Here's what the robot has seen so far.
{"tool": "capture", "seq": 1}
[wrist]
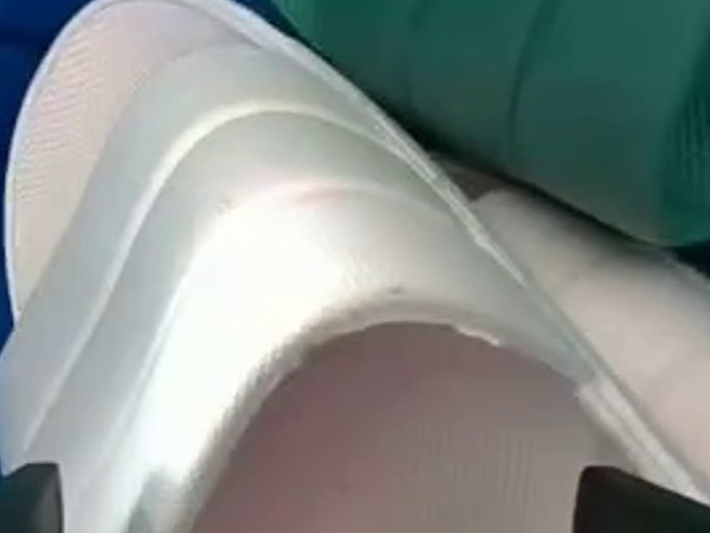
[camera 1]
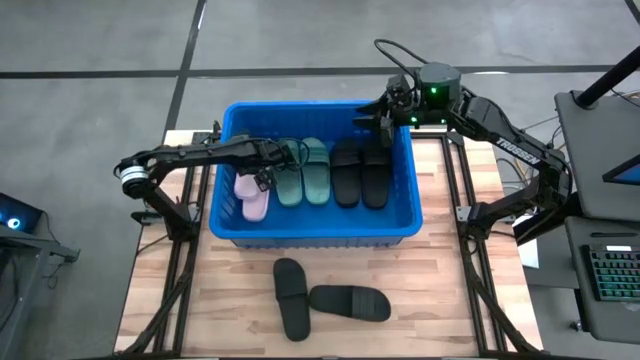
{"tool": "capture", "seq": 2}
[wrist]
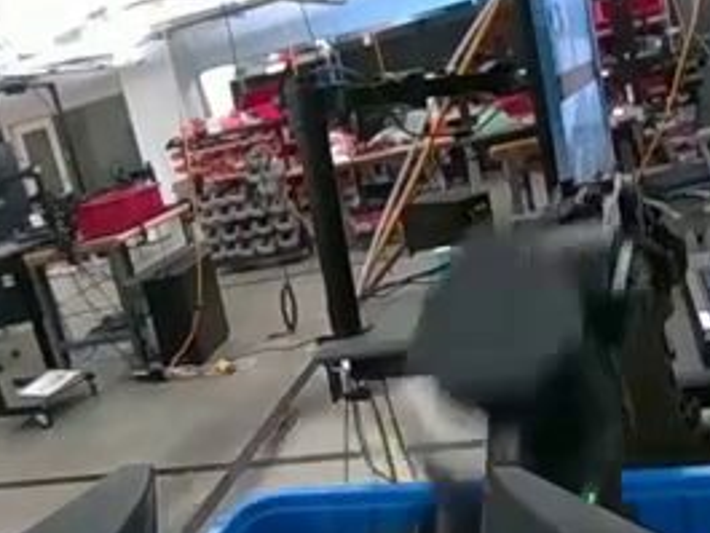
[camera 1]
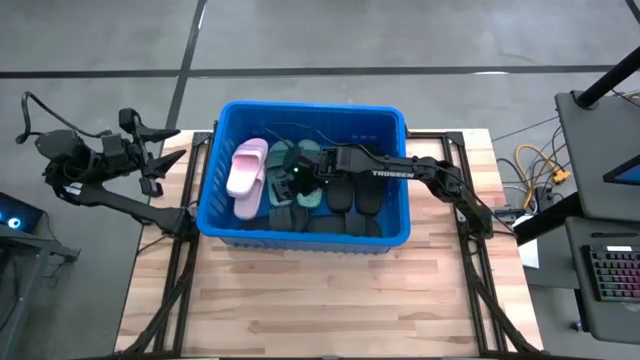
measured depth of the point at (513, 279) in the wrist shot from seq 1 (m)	0.136
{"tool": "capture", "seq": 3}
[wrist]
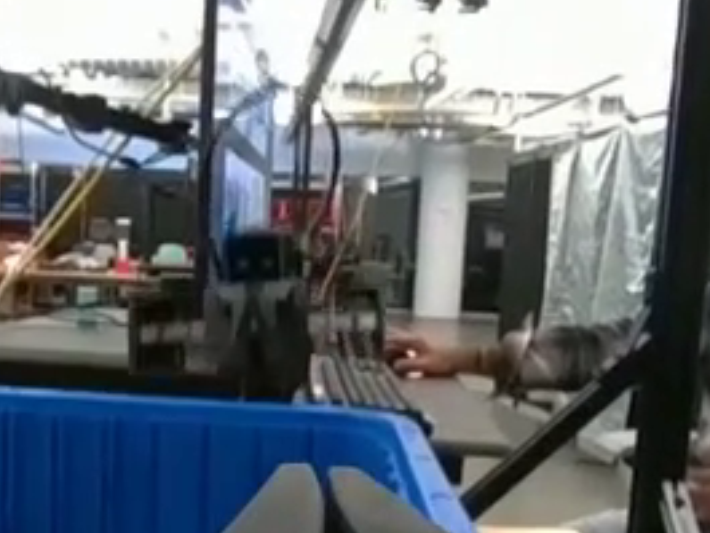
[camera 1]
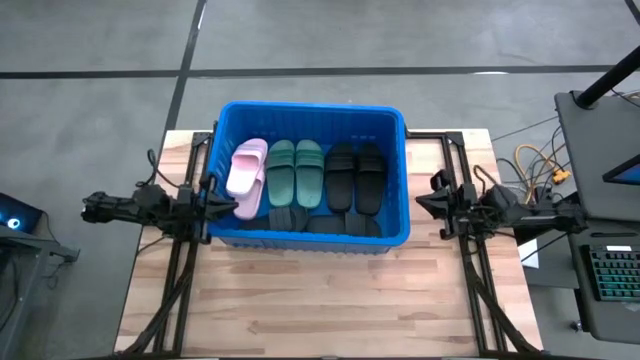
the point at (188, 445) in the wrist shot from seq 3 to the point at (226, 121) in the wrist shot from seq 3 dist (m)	0.784
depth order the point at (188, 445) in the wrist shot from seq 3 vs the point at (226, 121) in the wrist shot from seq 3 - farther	point at (226, 121) in the wrist shot from seq 3
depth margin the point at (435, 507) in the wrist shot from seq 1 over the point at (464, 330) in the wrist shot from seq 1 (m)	0.025
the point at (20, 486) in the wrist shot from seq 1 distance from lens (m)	0.091
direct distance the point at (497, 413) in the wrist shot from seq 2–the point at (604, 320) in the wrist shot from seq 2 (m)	0.051
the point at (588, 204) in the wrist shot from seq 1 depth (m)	0.153
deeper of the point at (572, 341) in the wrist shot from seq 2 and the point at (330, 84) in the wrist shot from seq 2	point at (330, 84) in the wrist shot from seq 2
